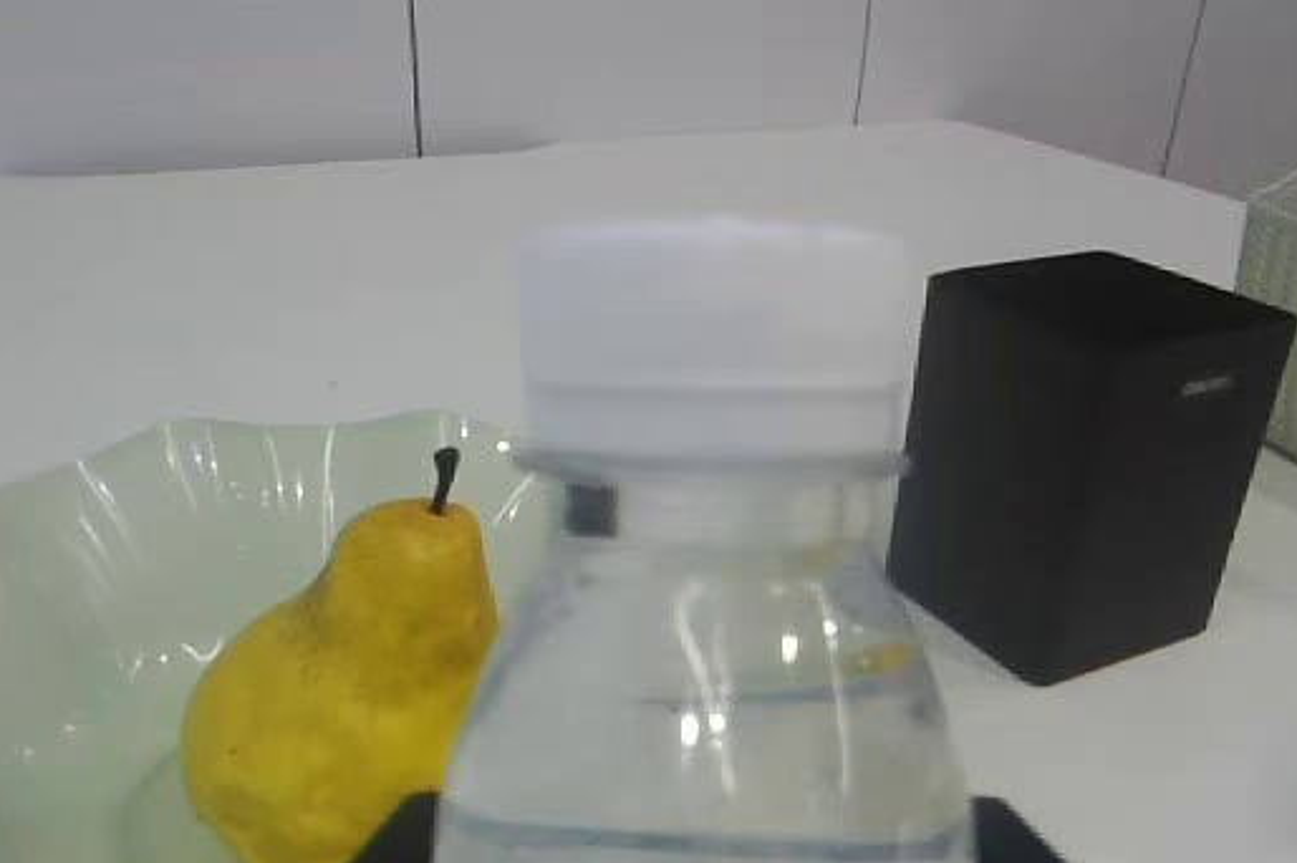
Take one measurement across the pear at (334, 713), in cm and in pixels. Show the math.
True span: about 7.9 cm
Edges: (217, 831), (483, 565)
Apparent span = sqrt((483 - 217)^2 + (831 - 565)^2) = 376 px
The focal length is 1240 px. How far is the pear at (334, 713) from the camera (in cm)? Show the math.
Distance from the camera = focal length * true span / apparent span = 1240 * 7.9 / 376 = 26.1 cm
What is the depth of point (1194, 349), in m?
0.327
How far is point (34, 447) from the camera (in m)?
0.458
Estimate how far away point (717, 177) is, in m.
0.876
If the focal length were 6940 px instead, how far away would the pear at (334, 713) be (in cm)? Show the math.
Distance from the camera = focal length * true span / apparent span = 6940 * 7.9 / 376 = 145.8 cm
